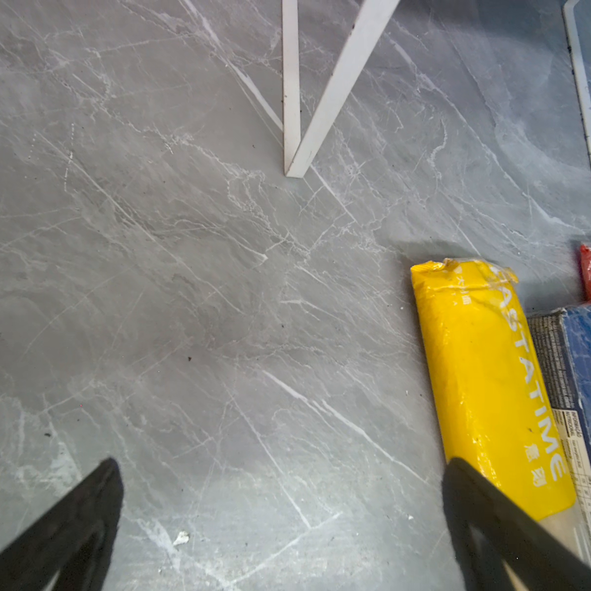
Question: What direction should the gripper shift laterally to get closer to the yellow pack?
Answer: Right.

Question: Would the gripper's fingertips be past the yellow pack after a 200 mm push forward?
Answer: Yes.

